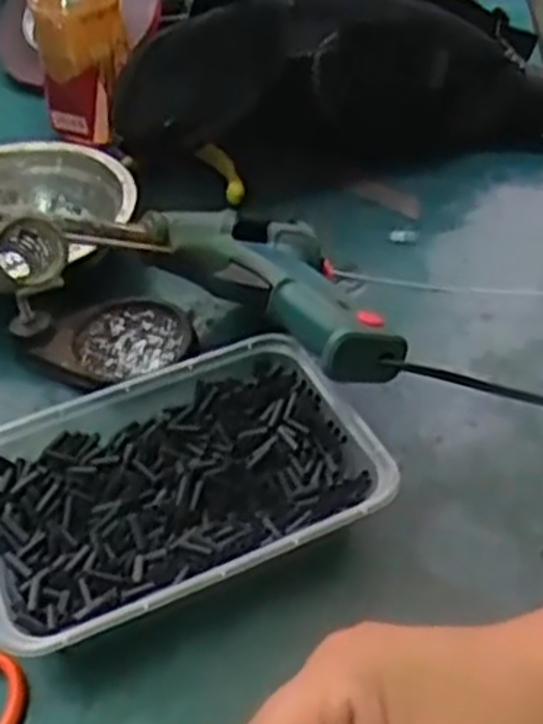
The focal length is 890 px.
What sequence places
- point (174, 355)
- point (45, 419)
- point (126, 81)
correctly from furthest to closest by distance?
point (126, 81) > point (174, 355) > point (45, 419)

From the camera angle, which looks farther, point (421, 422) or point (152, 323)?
point (152, 323)

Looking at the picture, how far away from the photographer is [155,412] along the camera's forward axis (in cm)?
40.4

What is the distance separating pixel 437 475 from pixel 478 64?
0.280 metres

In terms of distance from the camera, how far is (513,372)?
44.3 cm

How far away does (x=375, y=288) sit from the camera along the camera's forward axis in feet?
1.596

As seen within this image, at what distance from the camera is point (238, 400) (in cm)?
40.1

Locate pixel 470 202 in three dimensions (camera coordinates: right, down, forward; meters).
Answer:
(0.122, -0.098, 0.541)

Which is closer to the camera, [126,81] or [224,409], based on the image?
[224,409]

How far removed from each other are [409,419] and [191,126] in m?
0.234

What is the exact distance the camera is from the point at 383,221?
537 mm

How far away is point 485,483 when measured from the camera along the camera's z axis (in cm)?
39.7

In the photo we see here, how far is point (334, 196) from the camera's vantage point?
0.553 m

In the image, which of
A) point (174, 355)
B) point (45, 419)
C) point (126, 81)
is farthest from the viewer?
point (126, 81)

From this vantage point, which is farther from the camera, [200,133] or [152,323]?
[200,133]

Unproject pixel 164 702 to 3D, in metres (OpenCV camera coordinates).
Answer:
(-0.040, 0.129, 0.332)

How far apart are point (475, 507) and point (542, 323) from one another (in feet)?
0.418

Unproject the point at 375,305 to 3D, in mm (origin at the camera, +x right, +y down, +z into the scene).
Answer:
(58, -31, 493)

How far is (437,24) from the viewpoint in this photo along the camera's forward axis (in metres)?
0.518

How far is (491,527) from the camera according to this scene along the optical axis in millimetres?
378

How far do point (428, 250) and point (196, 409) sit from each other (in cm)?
18.5

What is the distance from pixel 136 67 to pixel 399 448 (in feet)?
0.879

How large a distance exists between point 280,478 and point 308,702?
0.158m
